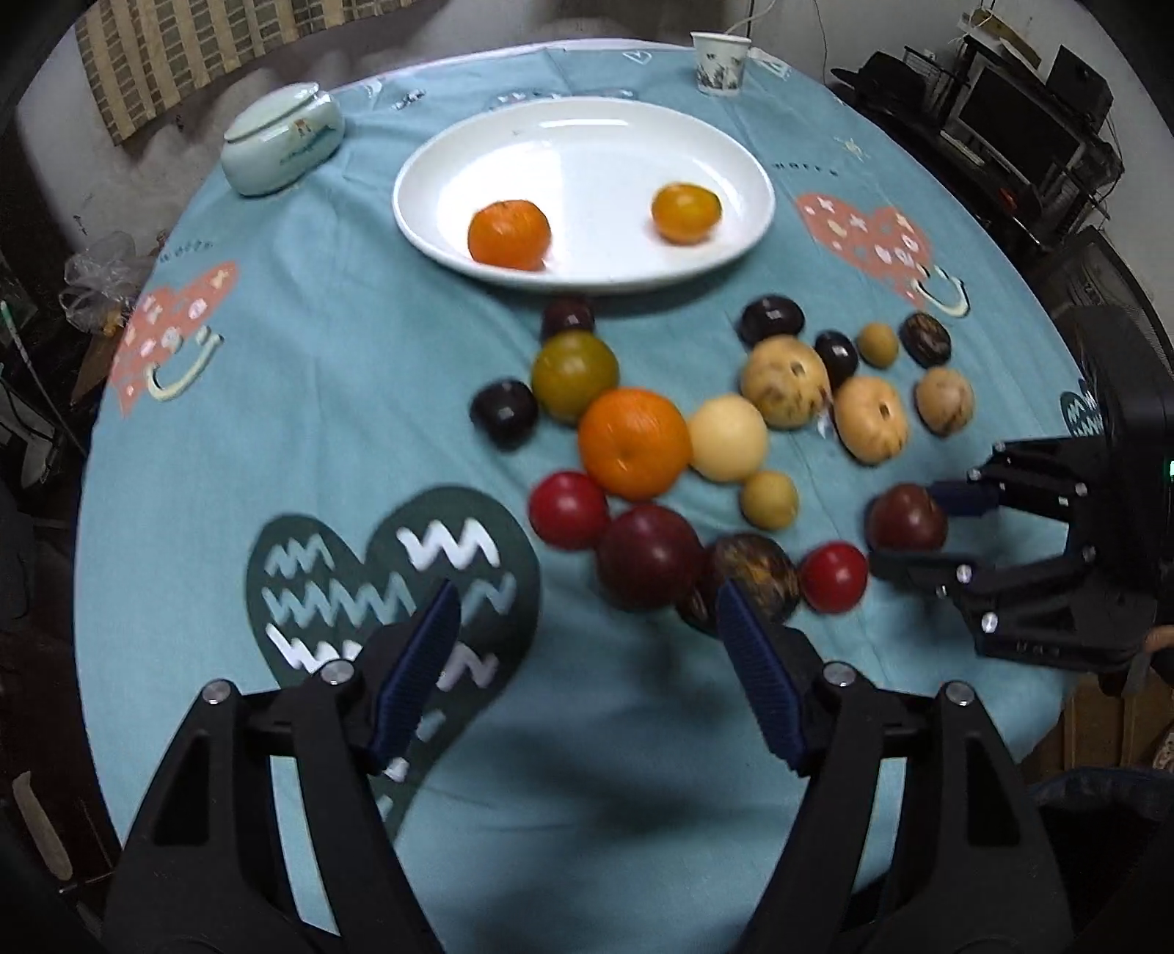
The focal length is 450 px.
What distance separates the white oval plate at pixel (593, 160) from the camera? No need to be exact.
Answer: 29cm
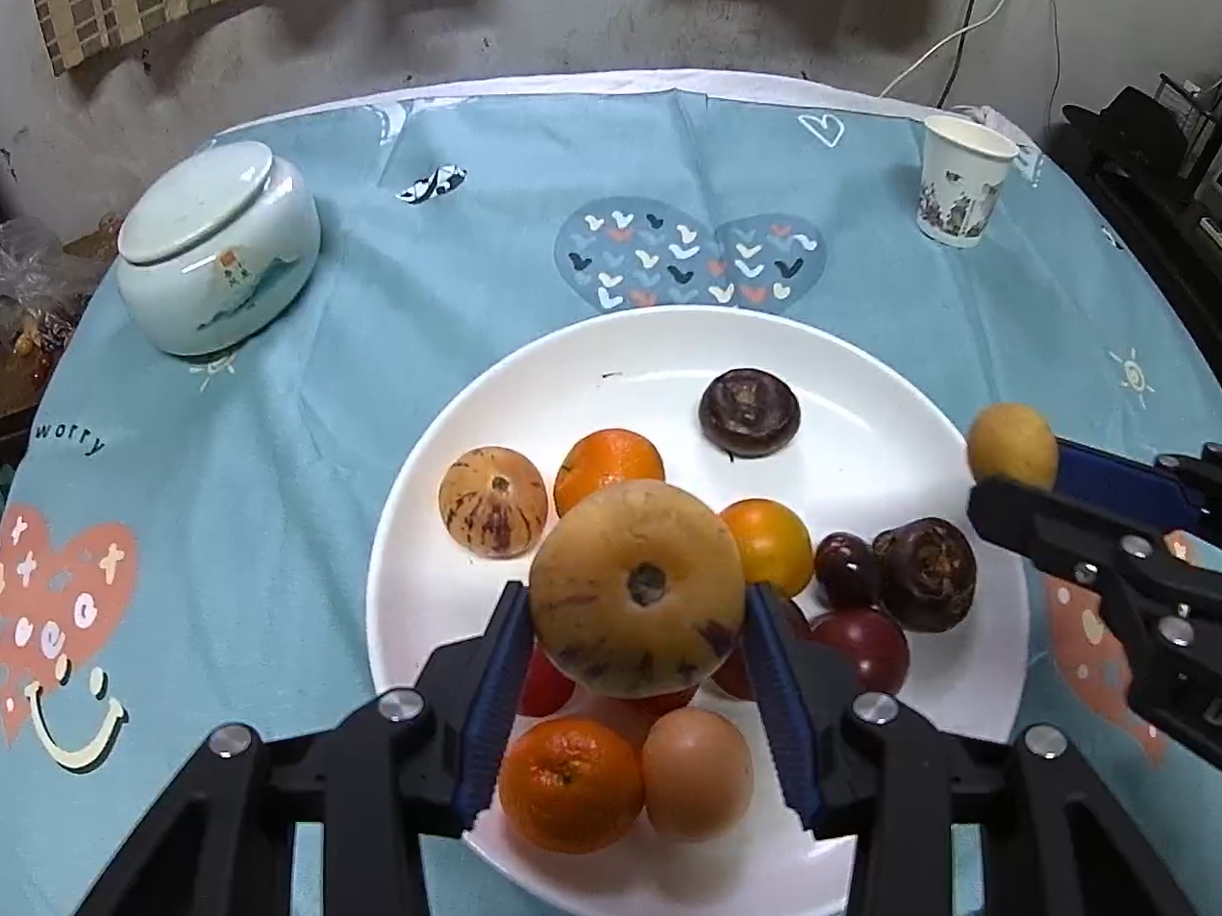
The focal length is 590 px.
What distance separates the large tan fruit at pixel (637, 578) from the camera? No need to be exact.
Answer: 11cm
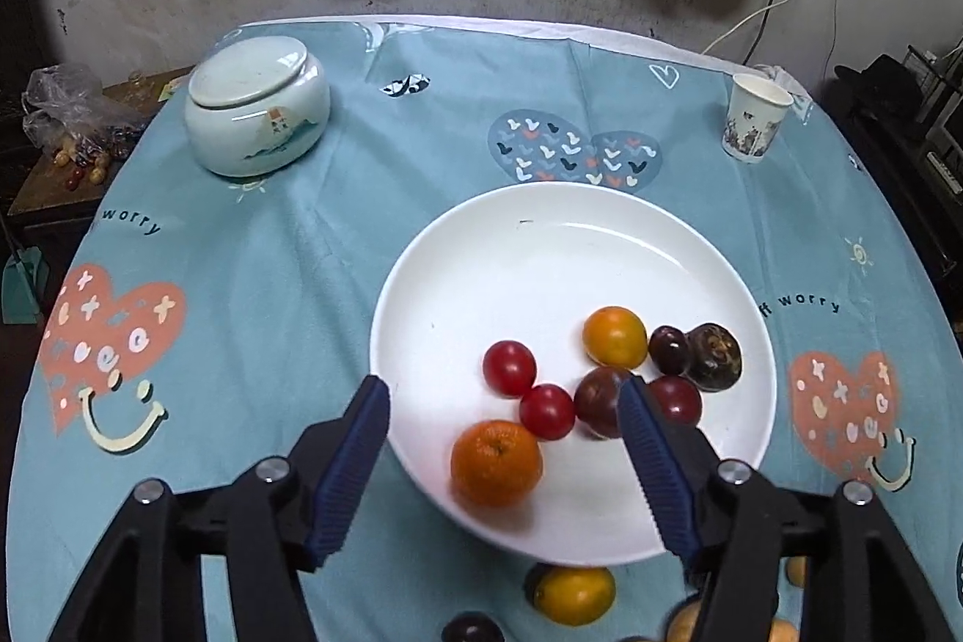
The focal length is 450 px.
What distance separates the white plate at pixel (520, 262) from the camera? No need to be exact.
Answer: 32cm
